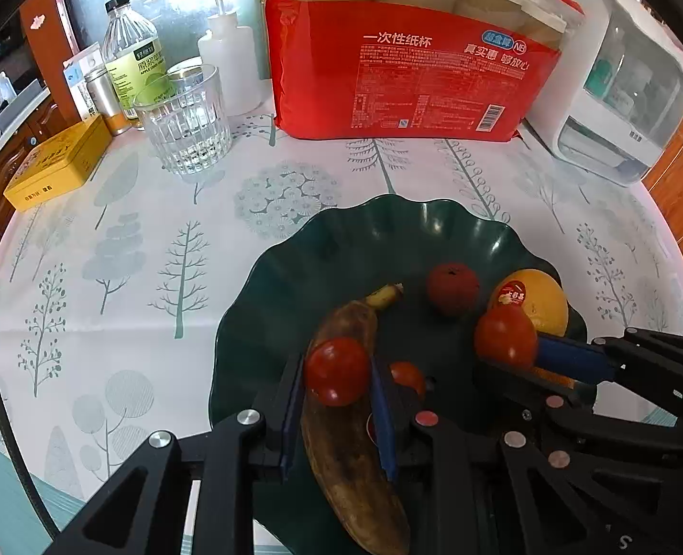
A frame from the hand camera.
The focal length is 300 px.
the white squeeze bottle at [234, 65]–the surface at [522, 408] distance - 359mm
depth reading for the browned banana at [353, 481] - 106mm
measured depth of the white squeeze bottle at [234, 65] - 236mm
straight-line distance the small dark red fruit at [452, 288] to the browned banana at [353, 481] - 115mm
